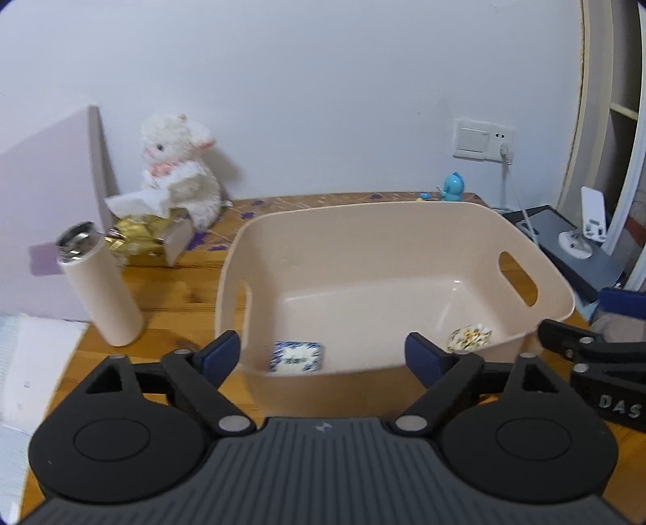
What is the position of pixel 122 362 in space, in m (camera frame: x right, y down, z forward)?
(-0.069, 0.033, 0.082)

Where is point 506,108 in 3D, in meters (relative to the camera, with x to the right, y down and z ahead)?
(0.422, -0.361, 0.534)

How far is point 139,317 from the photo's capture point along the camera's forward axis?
34.0 centimetres

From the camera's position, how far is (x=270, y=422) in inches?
2.38

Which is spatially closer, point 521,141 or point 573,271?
point 573,271

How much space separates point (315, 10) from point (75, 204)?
2.172 feet

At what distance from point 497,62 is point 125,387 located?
30.12 inches

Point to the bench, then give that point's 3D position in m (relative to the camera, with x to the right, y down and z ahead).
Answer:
[181, 291], at (-0.209, 0.040, 0.406)

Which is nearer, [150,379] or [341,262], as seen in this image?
[150,379]

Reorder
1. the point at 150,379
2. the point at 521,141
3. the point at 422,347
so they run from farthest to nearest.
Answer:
the point at 521,141, the point at 422,347, the point at 150,379

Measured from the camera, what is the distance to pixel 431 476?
4.3 centimetres

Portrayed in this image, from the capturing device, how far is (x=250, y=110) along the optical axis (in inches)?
20.94

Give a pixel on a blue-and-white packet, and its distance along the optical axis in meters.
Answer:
(297,357), 0.284 meters

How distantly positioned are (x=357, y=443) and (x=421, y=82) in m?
0.64

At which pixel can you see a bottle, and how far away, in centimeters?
(98, 283), 26.4 centimeters

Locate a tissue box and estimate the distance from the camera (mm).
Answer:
[150, 238], 439 mm

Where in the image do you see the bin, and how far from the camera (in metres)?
(404,226), 0.351 metres

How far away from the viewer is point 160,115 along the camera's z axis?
1.473 ft

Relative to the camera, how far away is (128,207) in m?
0.43

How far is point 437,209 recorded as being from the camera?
0.34 meters

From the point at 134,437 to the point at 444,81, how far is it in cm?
68.6

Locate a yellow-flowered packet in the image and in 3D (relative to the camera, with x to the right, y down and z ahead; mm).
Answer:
(470,337), at (161, 81, 297)

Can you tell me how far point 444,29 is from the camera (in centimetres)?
43.5
